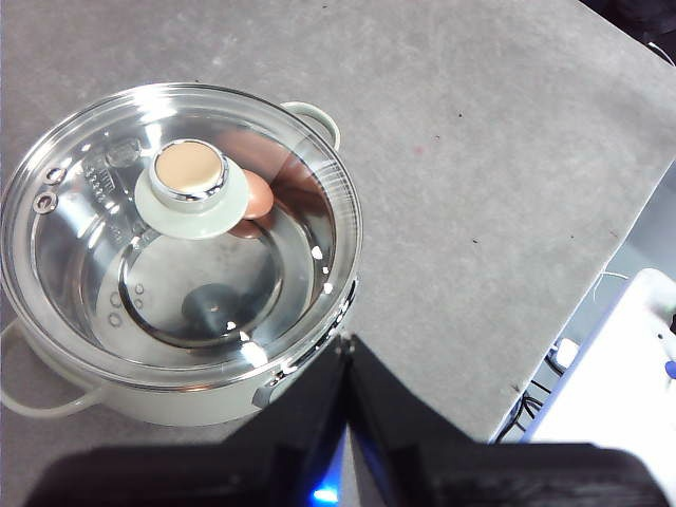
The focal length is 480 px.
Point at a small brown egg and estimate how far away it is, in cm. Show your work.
Location: (261, 200)
Edge pixels: (258, 175), (258, 217)
Size in pixels = 217 - 175 = 42 px
Physical size ~ 3.7 cm
Distance from the camera = focal length * physical size / size in pixels = 480 * 3.7 / 42 = 42.3 cm
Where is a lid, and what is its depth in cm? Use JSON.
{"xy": [182, 222], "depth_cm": 29.9}
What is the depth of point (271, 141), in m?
0.397
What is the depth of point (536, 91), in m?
0.674
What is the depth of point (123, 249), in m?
0.416
